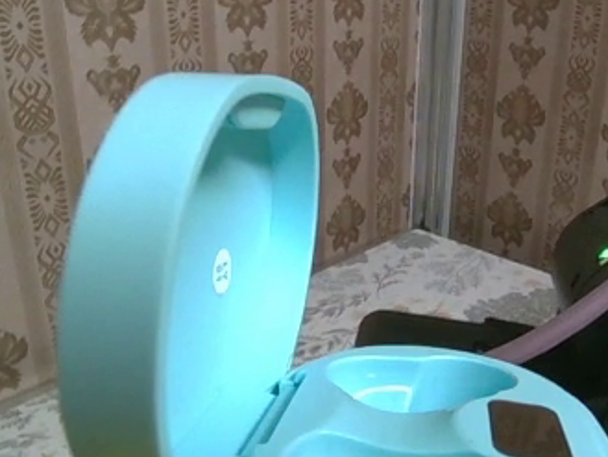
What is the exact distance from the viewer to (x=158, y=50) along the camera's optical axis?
650 mm

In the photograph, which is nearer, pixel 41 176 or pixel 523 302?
pixel 41 176

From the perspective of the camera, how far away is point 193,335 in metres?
0.081

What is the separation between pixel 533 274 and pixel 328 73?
32.3 cm

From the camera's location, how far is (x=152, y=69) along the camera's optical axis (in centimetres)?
65.1

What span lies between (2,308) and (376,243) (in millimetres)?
452

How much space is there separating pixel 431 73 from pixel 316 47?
0.191m

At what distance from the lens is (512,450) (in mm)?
70

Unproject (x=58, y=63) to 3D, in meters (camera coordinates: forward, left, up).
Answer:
(0.595, 0.188, 0.128)

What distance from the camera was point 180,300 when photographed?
7.8 centimetres

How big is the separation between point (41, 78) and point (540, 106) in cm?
53.3

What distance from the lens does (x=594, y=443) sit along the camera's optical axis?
73 millimetres

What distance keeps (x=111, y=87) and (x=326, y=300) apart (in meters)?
0.290

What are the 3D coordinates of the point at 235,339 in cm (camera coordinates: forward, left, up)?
(9.1, 0.8, -1.4)

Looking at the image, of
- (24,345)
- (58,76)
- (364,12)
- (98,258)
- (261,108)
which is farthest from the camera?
(364,12)

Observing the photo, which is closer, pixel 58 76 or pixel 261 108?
pixel 261 108

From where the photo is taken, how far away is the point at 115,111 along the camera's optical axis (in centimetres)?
63.9

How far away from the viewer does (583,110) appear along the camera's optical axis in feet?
2.573

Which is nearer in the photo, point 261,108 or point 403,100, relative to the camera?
point 261,108

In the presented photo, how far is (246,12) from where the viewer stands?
702 mm

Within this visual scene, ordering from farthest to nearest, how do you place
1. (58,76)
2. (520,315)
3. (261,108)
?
(520,315) > (58,76) > (261,108)

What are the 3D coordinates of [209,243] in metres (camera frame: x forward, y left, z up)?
(0.085, 0.010, -0.002)

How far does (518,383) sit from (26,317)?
1.977ft
